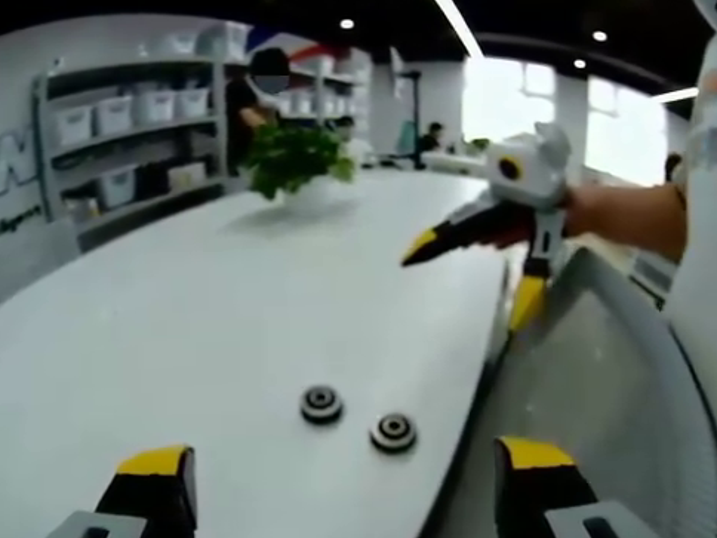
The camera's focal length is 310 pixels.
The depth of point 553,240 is two hundred fifty millimetres.
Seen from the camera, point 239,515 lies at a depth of one hundred eighty-seven millimetres.
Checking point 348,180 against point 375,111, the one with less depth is point 348,180.
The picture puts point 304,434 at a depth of two hundred seventy-one millimetres.
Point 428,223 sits eight hundred ninety millimetres from the camera.
